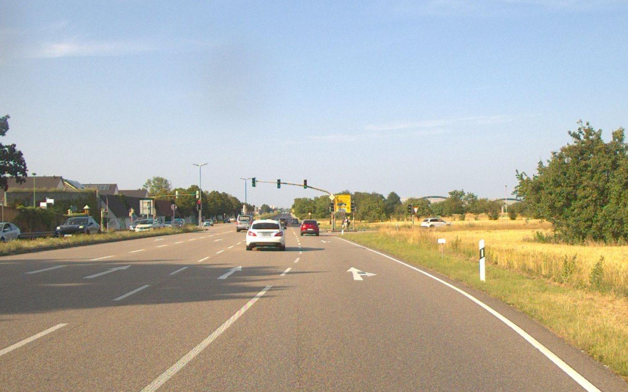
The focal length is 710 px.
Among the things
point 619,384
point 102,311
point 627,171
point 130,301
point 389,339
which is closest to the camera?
point 619,384

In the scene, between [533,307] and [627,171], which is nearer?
[533,307]

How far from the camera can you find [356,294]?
47.1 ft

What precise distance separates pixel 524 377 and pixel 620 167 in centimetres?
2724

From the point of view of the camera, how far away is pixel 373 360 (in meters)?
7.68

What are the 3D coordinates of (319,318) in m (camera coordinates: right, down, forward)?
(0.09, 1.81, 10.82)

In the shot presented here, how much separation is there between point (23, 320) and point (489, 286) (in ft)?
32.4

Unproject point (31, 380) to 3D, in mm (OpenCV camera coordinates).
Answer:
(-2632, 1641, 6676)

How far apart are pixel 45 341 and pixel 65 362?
5.02 ft

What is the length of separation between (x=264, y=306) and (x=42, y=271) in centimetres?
1006

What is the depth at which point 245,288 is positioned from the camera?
51.3ft

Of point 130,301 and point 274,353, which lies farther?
point 130,301

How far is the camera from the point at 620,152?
32038 mm

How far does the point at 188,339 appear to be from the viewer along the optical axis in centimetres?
893

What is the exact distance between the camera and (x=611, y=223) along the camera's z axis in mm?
30231

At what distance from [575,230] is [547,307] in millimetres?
19856

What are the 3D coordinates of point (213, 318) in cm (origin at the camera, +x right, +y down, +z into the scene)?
(-153, 179, 1084)

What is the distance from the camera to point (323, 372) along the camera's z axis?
714 centimetres

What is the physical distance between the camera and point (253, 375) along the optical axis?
6.89 meters

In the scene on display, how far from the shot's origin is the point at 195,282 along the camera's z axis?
16.9 metres

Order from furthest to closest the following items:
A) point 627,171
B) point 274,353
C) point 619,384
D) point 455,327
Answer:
point 627,171, point 455,327, point 274,353, point 619,384

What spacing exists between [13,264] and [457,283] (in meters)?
14.2

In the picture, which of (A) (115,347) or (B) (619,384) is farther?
(A) (115,347)
